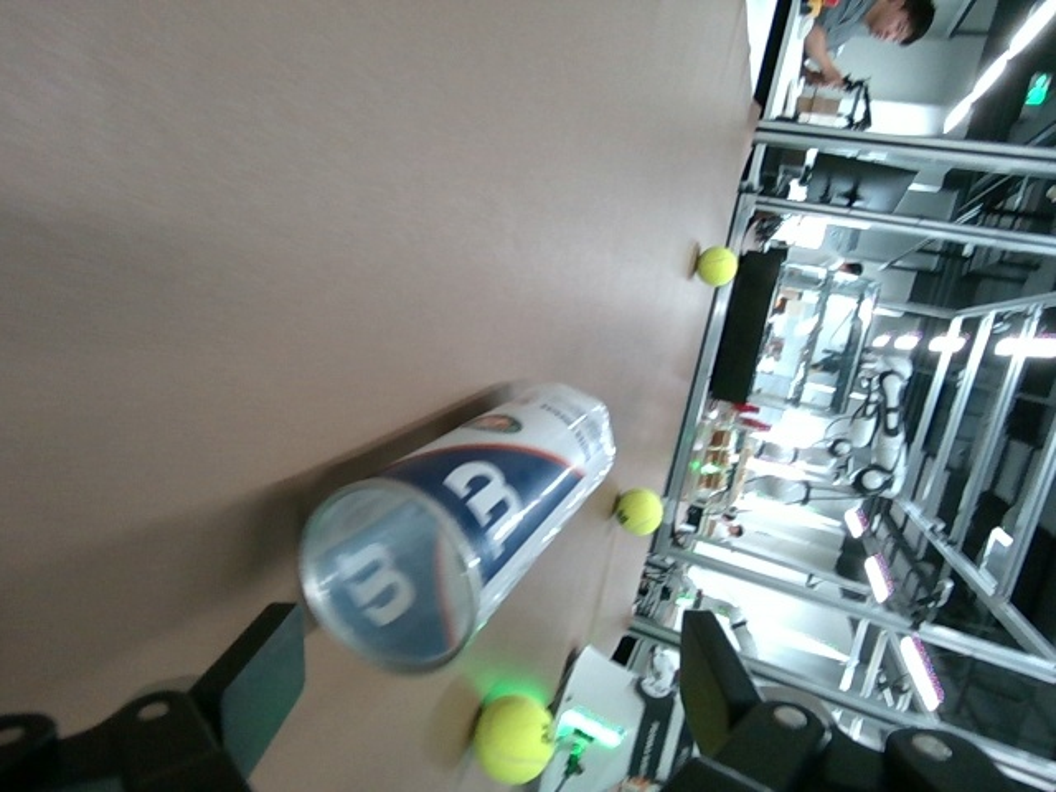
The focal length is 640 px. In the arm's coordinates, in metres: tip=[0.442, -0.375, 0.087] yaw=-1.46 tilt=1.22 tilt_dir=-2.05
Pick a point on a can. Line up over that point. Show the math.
Can: pixel (471, 528)
Where the gripper would land: (207, 534)
Gap right in the picture ≈ 0.057 m
Gap up in the picture ≈ -0.030 m
Picture right, in the arm's axes = (cos(yaw), sin(yaw)) = (cos(-1.46), sin(-1.46)) = (0.111, -0.994)
Picture up, in the arm's axes = (-sin(yaw), cos(yaw)) = (0.994, 0.111)
Move = gap right × picture right + gap up × picture up = 0.057 × (0.111, -0.994) + (-0.030) × (0.994, 0.111) = (-0.023, -0.060) m
Target = tip + move = (0.442, -0.375) + (-0.023, -0.060) = (0.419, -0.435) m
Distance to move = √((-0.023)² + (-0.060)²) = 0.064 m
Lined up to begin with (within 0.02 m)? 0.064 ≥ 0.02, so no
